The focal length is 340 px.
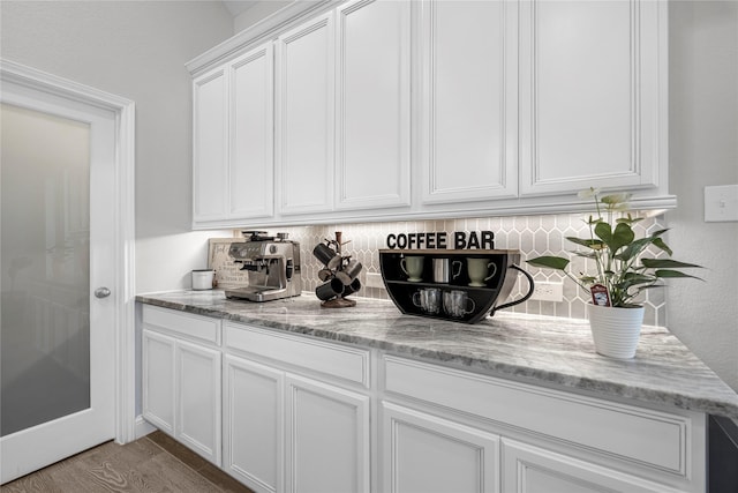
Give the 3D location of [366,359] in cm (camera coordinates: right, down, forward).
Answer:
(-1, 42, 126)

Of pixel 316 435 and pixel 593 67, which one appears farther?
pixel 316 435

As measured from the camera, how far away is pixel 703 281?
1245mm

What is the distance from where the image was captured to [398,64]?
5.14ft

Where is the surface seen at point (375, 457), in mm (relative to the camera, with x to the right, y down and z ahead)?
(23, 771, 1249)

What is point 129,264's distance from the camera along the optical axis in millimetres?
2229

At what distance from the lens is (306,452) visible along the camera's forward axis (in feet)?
4.70

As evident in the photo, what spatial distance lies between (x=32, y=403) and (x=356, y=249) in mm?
2013

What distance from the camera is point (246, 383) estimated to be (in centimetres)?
165

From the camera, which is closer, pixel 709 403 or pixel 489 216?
pixel 709 403

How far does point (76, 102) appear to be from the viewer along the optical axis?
2070 mm

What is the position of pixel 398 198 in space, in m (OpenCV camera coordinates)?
(0.14, -0.22, 1.58)

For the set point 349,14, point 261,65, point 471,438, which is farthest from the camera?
point 261,65

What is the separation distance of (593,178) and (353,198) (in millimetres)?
1008

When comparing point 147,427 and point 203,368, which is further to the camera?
point 147,427

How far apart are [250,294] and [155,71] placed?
1731 mm

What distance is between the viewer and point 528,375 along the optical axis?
3.06 feet

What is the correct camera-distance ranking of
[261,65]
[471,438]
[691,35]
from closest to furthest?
[471,438], [691,35], [261,65]

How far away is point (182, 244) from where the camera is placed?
100 inches

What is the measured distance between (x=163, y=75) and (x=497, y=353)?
108 inches

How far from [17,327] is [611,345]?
9.11 feet

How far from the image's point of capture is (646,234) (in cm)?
135

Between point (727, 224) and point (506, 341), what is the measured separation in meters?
0.92
